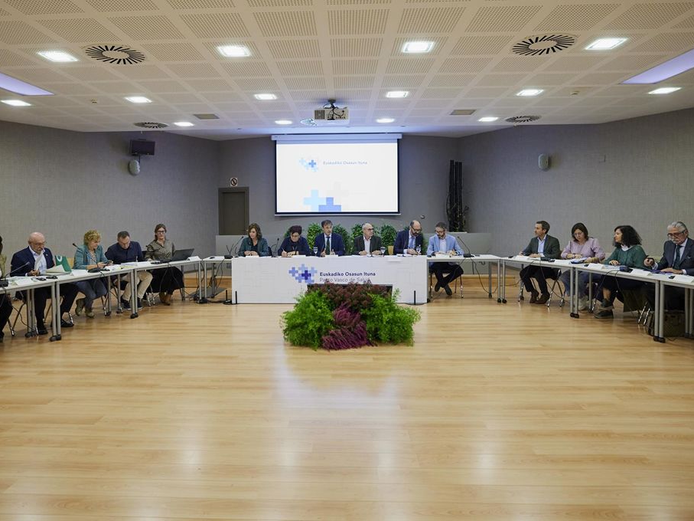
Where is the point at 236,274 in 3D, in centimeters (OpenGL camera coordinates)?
(-176, -22, -814)

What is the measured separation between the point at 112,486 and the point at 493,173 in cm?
1170

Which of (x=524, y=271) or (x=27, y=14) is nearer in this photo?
(x=27, y=14)

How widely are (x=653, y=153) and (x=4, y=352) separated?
10.3 m

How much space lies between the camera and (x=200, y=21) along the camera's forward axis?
14.7ft

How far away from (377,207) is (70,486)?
1069 centimetres

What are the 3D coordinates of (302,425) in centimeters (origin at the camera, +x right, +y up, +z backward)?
(-27, -101, -318)

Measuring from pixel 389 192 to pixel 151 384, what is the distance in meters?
9.29

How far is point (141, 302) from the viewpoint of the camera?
817 centimetres

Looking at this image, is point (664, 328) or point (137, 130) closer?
point (664, 328)

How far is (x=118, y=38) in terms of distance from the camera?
15.7 ft

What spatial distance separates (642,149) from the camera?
9.76m

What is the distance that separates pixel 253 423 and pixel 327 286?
8.20ft

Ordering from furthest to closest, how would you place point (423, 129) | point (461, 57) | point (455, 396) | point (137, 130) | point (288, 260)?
point (423, 129)
point (137, 130)
point (288, 260)
point (461, 57)
point (455, 396)

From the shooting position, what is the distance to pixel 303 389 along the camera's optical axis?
390 cm

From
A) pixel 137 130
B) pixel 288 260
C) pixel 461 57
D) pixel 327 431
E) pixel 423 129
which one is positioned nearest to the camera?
pixel 327 431

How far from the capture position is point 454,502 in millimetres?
2311

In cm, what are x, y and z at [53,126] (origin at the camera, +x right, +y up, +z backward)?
(-528, 241, -902)

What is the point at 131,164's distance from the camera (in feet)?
35.8

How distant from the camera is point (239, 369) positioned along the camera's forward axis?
4442 mm

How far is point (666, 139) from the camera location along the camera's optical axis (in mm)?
9339

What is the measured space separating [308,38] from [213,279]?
5.00m

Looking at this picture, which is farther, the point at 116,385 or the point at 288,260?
the point at 288,260
